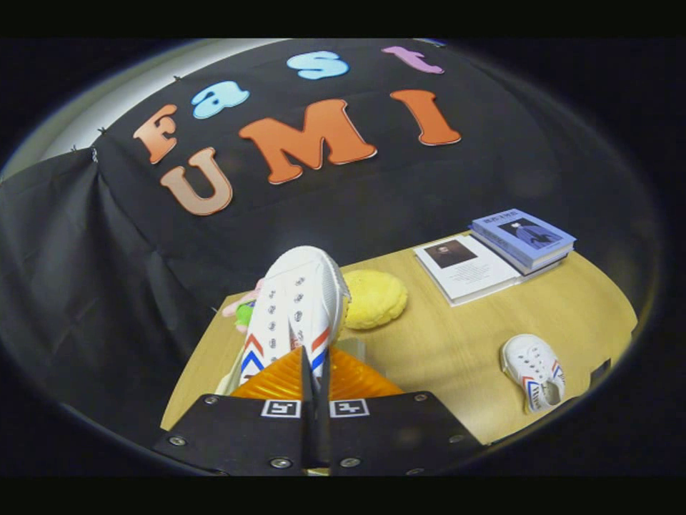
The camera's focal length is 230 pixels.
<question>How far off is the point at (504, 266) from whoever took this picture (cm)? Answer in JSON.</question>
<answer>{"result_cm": 45.4}</answer>
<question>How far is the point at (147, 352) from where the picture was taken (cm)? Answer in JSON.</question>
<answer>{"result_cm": 66.2}</answer>
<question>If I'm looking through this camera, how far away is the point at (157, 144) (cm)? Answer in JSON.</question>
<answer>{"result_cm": 58.9}</answer>
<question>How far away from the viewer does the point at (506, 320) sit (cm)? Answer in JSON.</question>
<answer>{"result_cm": 35.8}</answer>
